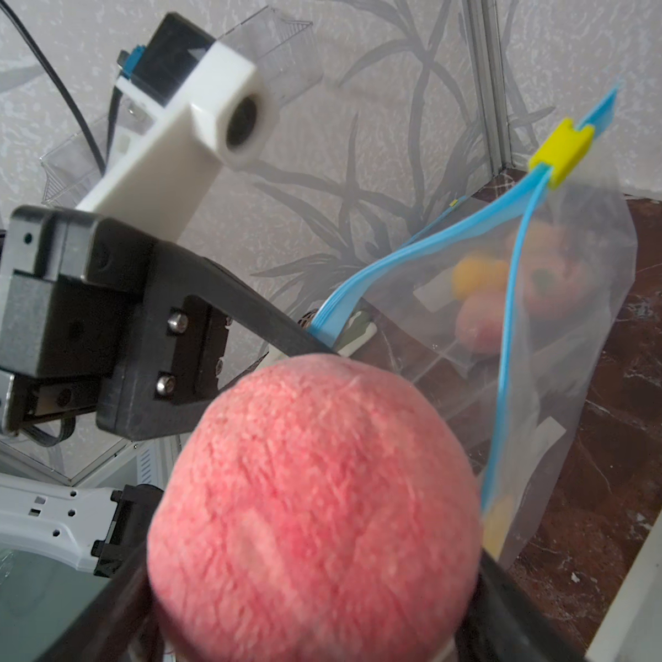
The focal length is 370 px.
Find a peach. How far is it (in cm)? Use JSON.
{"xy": [317, 503], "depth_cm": 6.3}
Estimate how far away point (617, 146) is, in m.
0.538
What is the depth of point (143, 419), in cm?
12.9
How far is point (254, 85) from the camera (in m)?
0.139
